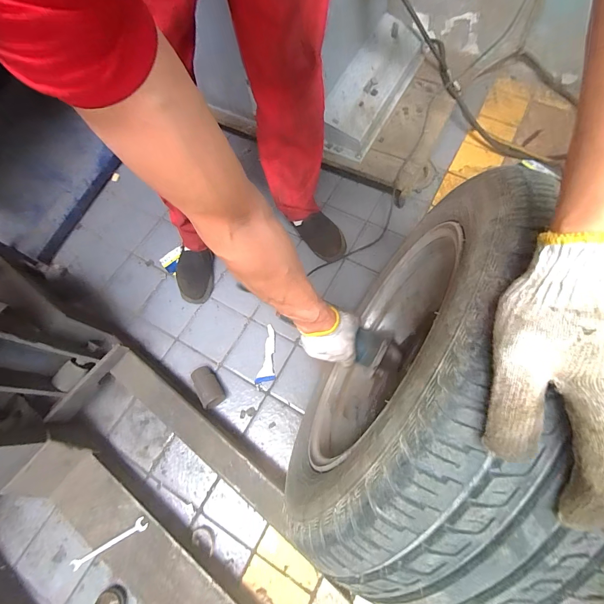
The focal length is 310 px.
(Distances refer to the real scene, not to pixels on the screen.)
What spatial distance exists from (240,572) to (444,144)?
1.388 m

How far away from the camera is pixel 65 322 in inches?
25.31

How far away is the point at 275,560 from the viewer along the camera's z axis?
0.696 metres

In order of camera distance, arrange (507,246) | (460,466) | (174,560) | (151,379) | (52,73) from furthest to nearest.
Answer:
(151,379), (174,560), (507,246), (460,466), (52,73)

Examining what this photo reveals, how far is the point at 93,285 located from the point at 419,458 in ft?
3.429

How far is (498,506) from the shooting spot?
0.219 m

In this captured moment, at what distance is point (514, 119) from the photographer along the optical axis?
113.8 centimetres

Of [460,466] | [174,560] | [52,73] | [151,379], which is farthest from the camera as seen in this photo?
[151,379]

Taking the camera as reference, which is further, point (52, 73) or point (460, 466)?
point (460, 466)

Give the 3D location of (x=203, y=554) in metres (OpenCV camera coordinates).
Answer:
(-0.220, 0.563, 0.692)

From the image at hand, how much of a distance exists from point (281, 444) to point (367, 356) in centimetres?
35.3

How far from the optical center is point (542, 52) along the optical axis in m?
1.059

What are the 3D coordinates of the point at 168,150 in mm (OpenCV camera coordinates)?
(-109, -123, 253)

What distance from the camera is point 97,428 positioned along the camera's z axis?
79.1 centimetres

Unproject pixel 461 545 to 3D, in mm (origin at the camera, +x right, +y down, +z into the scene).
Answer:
(118, 180, 230)

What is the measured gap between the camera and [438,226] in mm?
499

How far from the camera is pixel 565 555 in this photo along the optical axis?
21.9 centimetres

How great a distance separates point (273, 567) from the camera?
0.691 m

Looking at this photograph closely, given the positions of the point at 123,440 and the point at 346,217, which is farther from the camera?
the point at 346,217

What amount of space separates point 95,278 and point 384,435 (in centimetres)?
103.3

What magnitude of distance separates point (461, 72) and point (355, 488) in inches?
61.97

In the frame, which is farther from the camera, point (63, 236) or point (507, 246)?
point (63, 236)

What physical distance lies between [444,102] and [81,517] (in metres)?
1.556
